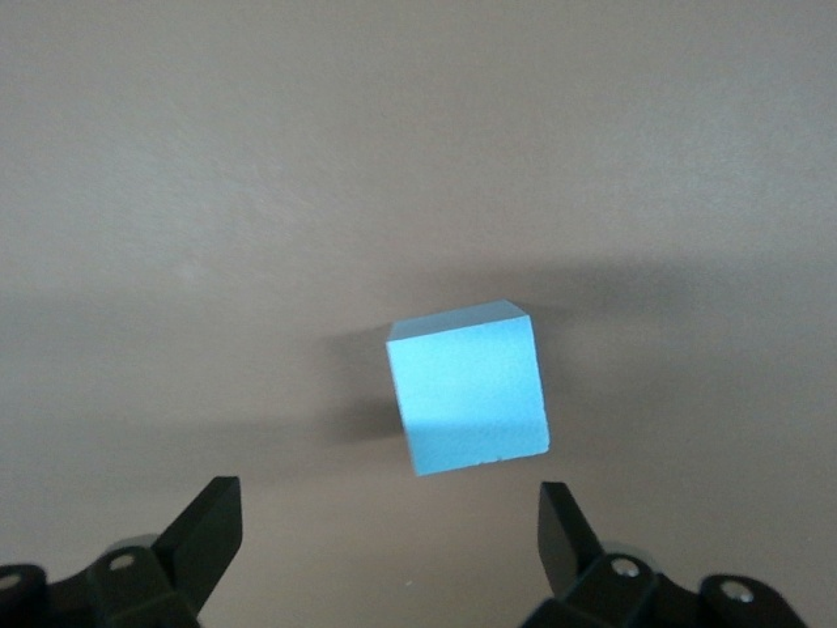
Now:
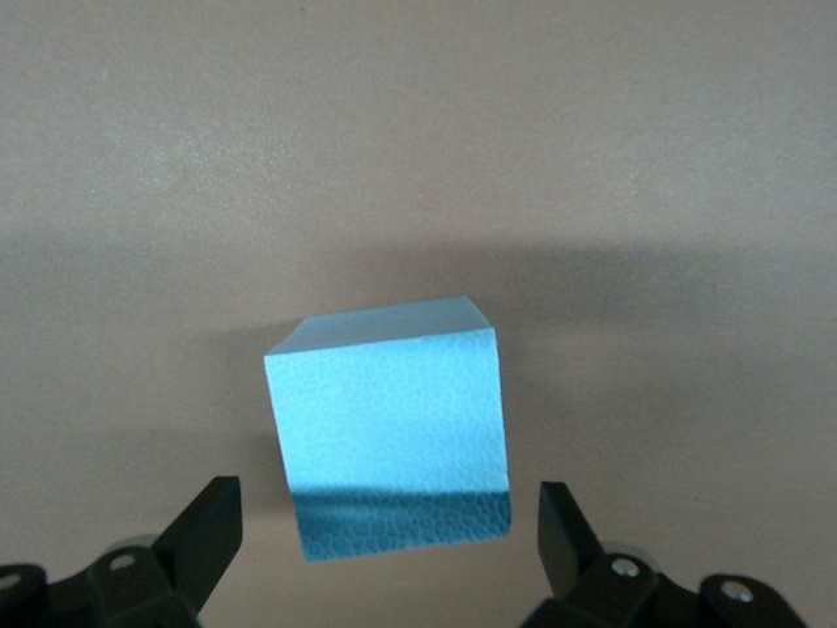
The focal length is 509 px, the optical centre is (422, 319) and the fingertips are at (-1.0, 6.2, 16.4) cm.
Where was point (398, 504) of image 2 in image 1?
[476, 433]
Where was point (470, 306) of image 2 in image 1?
[509, 305]
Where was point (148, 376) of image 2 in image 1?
[284, 371]
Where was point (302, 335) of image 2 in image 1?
[401, 330]
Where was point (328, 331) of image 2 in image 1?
[417, 327]
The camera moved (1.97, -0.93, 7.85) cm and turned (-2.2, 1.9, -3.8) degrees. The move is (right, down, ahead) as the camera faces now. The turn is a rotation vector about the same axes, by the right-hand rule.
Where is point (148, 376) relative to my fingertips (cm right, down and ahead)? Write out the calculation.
Same point in image 1: (284, 371)
Lens distortion: small
With the camera's turn undone = (284, 371) rotated by (2.2, -1.9, 3.8) degrees = (264, 342)
Parallax in x = 264 - 148 = 116 px
Pixels from centre = 264 - 422 = -158 px
Depth = (focal length × move right - pixels from centre × move ahead) / parallax = (509 × 1.97 - (-158) × 7.85) / 116 = (1002.73 - (-1240.3)) / 116 = 2243.03 / 116 = 19.3 cm
Right of the camera = (x - centre x) × depth / focal length = (148 - 422) × 19.3 / 509 = -10.4 cm
Down from the camera = (y - centre y) × depth / focal length = (376 - 319) × 19.3 / 509 = 2.2 cm
From the fingertips = (right, down, depth) - fingertips = (-10.4, 2.2, 19.3) - (-1.0, 6.2, 16.4) = (-9.4, -4.0, 2.9) cm
Would closing now pinch that exact spot? no
